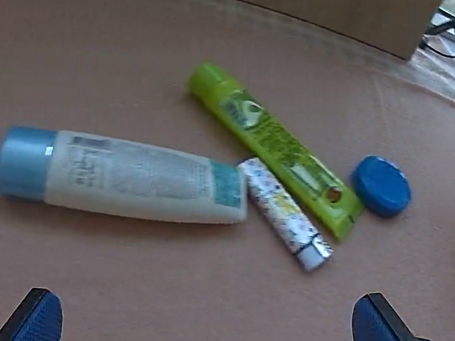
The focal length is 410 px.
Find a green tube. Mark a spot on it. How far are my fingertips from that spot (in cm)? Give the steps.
Where the fingertips would meet: pixel (206, 285), depth: about 13.1 cm
Green tube: pixel (276, 145), depth: about 27.7 cm
Ahead = object depth - fingertip depth = 27.7 - 13.1 = 14.6 cm
Right of the fingertips: about 4.7 cm
Down from the fingertips: about -5.8 cm
Distance = sqrt(ahead^2 + right^2 + down^2) = sqrt(14.6^2 + 4.7^2 + (-5.8)^2) = 16.4 cm
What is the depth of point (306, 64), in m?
0.368
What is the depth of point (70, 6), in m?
0.330
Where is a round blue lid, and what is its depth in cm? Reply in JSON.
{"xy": [381, 186], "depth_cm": 28.3}
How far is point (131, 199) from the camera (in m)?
0.214
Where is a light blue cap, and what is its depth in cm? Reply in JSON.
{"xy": [25, 164], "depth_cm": 20.1}
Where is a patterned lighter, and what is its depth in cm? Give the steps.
Location: (286, 215)
Edge pixels: (244, 161), (321, 265)
Size in pixels = sqrt((321 - 244)^2 + (265 - 161)^2) = 129 px
Physical size: about 8.1 cm
Distance = focal length * physical size / size in pixels = 410 * 8.1 / 129 = 25.7 cm
